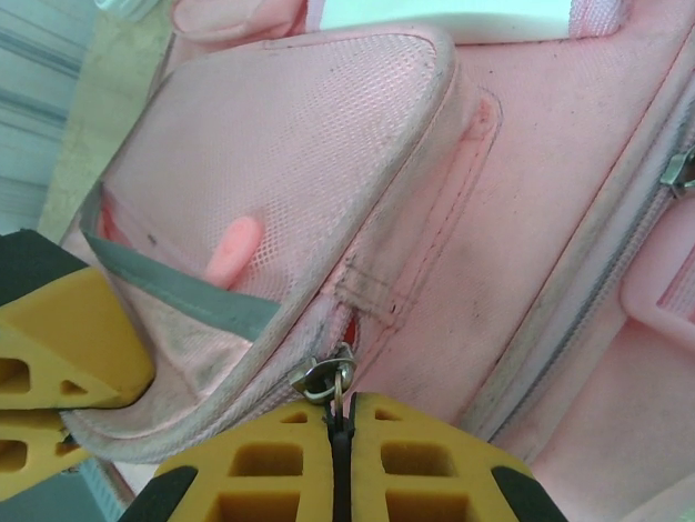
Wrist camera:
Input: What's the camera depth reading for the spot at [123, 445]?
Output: 10.0 centimeters.
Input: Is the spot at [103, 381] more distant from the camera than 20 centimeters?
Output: No.
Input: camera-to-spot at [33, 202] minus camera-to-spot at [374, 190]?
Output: 55.2 centimeters.
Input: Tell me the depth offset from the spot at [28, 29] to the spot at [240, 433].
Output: -49.1 centimeters.
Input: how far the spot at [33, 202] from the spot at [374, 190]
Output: 73.2 centimeters.
